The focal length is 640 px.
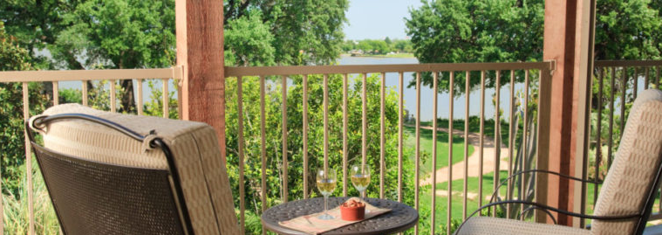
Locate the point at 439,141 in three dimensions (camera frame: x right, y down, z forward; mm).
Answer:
(2644, 576, 15491)

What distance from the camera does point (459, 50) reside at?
1645cm

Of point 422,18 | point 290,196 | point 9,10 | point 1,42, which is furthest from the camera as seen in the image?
point 422,18

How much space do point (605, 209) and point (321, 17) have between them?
49.2ft

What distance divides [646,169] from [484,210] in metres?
5.79

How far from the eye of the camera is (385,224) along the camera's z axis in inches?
73.7

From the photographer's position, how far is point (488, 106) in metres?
14.0

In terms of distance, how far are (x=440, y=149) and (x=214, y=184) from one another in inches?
571

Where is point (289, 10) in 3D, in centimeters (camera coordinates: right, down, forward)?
(-107, -274, 1627)

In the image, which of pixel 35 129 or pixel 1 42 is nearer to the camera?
pixel 35 129

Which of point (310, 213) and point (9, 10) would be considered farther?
point (9, 10)

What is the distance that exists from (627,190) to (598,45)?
14.3m

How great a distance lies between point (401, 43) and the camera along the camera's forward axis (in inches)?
680

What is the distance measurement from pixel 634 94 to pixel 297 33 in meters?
13.3

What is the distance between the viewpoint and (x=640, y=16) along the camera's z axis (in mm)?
13955

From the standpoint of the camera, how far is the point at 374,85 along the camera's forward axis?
7222 millimetres

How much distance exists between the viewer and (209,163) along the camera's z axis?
1012 millimetres

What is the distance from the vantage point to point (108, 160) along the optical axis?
1.06 meters

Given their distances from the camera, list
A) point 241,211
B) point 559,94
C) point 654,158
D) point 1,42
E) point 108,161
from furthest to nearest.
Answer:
point 1,42 → point 559,94 → point 241,211 → point 654,158 → point 108,161

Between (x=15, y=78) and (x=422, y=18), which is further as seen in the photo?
(x=422, y=18)

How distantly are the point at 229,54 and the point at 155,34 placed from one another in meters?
1.79

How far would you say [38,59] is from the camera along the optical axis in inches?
546

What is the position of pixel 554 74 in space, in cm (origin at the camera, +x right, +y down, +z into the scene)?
(113, -22, 319)
